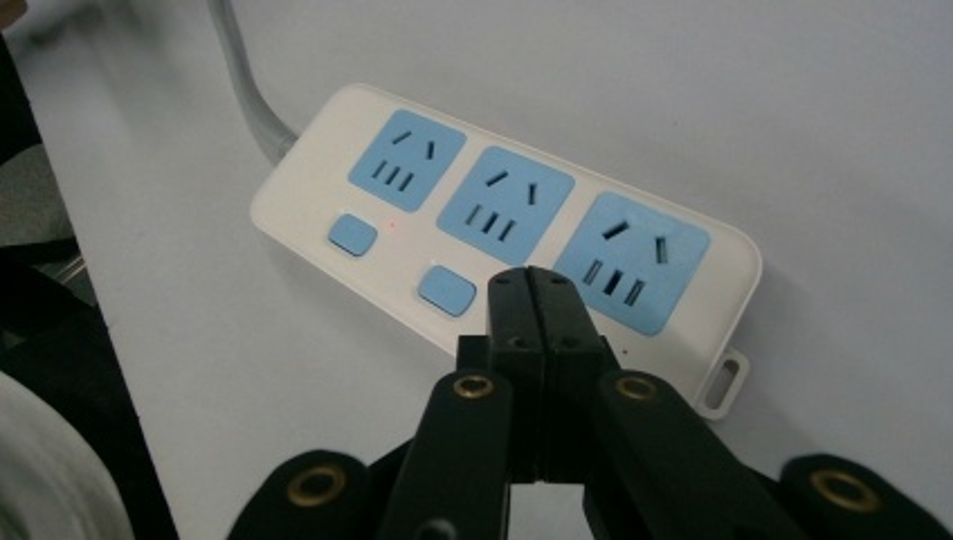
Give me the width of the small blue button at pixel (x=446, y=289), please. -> 1.1 cm, roughly.
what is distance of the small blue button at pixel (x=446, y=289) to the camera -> 14.9 cm.
